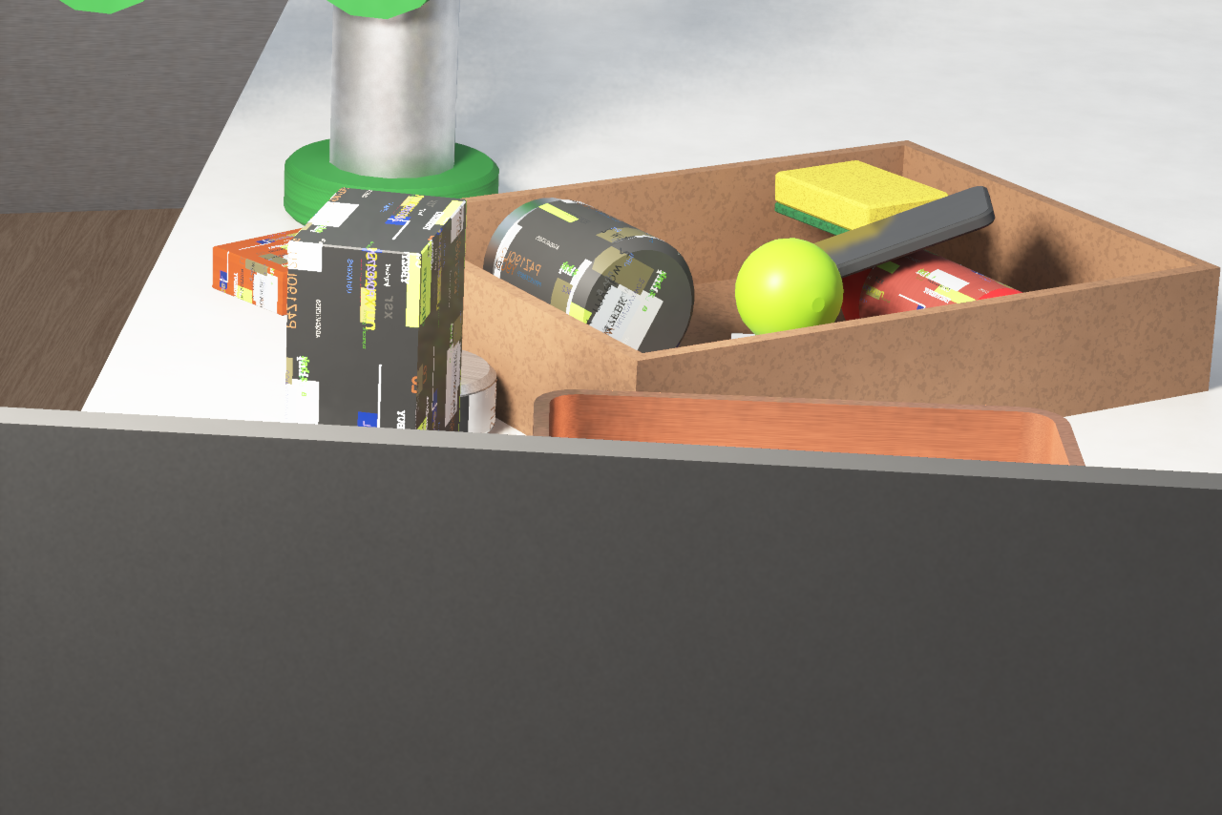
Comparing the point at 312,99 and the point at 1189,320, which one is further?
the point at 312,99

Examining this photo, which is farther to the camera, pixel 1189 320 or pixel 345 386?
pixel 1189 320

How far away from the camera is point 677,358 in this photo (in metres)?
2.054

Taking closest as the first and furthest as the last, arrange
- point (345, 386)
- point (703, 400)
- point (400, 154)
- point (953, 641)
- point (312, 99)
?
point (953, 641), point (345, 386), point (703, 400), point (400, 154), point (312, 99)

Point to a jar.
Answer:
[596,271]

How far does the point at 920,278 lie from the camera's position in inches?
88.76

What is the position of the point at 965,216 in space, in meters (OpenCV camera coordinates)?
(0.204, -0.110, 2.252)

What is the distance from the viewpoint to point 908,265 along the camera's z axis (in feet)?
7.445

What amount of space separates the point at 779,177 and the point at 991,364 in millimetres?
267

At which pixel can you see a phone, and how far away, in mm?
(910,231), 2265 mm

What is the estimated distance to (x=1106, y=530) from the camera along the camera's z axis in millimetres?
1624

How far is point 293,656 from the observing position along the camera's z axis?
1655 mm

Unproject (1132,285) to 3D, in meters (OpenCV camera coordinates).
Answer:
(0.295, -0.069, 2.215)

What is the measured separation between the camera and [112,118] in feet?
18.609

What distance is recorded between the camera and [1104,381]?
222.6cm

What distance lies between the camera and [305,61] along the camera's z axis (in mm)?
2911

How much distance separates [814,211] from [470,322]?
28.0 cm

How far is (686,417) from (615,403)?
0.038m

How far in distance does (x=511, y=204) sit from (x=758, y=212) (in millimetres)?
182
